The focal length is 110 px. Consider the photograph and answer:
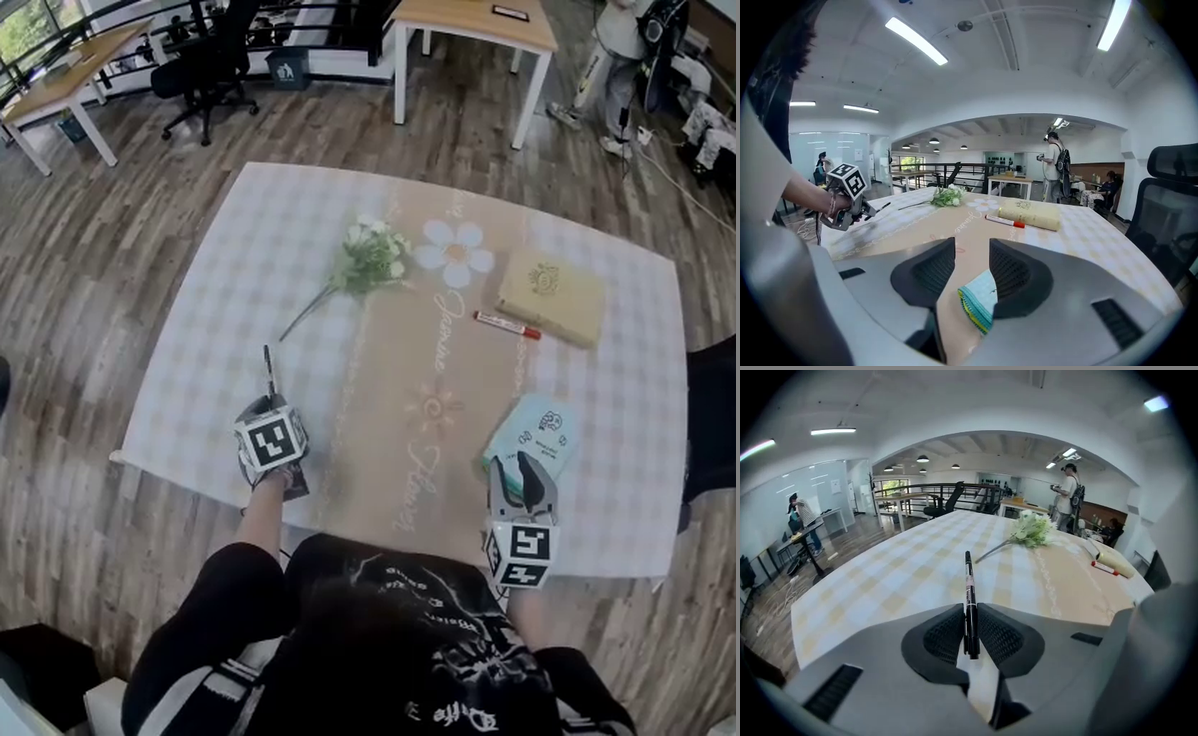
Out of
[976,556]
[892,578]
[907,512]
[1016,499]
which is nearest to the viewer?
[892,578]

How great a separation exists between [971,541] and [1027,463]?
5.525 metres

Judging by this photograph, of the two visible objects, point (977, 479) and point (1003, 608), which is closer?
point (1003, 608)

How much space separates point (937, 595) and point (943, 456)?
5.790m

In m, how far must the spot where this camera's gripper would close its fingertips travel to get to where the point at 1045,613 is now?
0.128

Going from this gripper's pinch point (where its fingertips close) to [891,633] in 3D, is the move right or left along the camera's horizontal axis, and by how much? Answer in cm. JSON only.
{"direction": "left", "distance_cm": 11.6}

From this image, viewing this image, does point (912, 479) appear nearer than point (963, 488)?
No

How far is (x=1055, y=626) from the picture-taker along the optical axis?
0.123 meters

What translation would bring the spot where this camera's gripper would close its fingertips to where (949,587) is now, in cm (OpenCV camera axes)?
(-4.2, 0.8, 7.3)

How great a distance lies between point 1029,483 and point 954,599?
547.5 centimetres

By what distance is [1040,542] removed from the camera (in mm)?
324

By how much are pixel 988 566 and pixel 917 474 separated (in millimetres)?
5905

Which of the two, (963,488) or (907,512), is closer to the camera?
(963,488)

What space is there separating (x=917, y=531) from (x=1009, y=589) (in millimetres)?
363

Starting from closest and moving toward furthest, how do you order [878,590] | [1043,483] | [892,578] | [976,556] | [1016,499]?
[878,590]
[892,578]
[976,556]
[1016,499]
[1043,483]

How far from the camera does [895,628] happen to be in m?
0.117

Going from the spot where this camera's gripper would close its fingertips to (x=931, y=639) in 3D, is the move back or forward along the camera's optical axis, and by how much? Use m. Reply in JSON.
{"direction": "back", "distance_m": 0.054}

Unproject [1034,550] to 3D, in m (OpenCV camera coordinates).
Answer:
(0.203, -0.004, 0.310)

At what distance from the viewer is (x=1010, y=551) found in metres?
0.295

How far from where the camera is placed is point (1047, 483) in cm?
369.1

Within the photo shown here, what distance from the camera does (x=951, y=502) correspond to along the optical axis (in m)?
2.124

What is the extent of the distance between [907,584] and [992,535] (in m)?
0.310

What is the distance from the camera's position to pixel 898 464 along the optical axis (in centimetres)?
341.9

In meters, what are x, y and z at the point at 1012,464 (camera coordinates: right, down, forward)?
(1.880, -3.716, 3.689)

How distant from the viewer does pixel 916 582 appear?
0.183 m

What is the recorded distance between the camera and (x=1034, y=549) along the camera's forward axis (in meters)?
0.315

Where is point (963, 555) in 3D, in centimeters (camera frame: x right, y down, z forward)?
(-1.3, 0.9, 26.7)
